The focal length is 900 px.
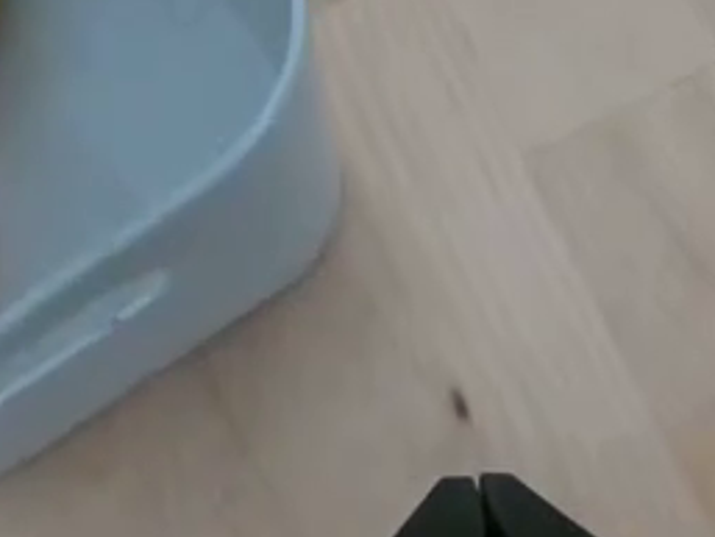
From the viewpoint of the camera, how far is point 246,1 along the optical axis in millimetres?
202

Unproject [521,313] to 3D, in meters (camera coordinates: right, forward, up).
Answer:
(0.033, 0.181, -0.009)

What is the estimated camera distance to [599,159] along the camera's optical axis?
0.186m

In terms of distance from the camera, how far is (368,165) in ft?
0.635

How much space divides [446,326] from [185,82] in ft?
0.257

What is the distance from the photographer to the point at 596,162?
0.186 metres

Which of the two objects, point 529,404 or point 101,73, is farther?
point 101,73

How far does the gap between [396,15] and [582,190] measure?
56 millimetres

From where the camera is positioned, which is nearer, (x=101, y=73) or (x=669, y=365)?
(x=669, y=365)

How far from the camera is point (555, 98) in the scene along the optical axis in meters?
0.191

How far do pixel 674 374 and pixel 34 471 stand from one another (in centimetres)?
13.4

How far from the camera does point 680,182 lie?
0.599 feet

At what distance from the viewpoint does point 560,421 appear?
0.175 m

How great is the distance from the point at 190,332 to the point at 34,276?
42 mm

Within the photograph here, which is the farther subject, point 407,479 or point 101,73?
point 101,73

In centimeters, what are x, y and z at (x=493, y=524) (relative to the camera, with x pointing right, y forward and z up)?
(1.3, 8.5, -2.5)

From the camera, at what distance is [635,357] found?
176 millimetres

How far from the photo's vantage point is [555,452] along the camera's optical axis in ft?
0.571

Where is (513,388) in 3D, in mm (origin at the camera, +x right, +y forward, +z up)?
(31, 178, -24)

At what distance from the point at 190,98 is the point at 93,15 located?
0.031 meters

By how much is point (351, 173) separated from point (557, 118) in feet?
0.146
